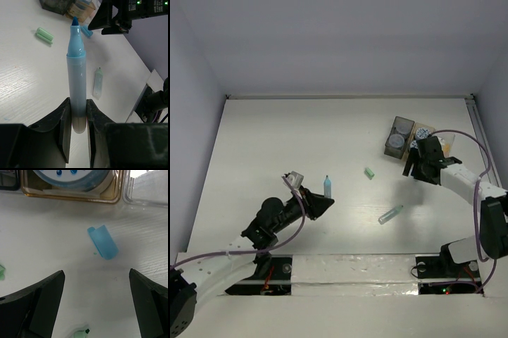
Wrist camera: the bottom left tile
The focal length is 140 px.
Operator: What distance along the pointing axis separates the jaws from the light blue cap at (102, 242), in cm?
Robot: Roughly 3.4 cm.
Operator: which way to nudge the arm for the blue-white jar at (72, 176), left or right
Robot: Left, as far as I can tell.
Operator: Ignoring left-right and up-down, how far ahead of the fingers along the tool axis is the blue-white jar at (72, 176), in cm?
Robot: 2.0 cm from the fingertips.
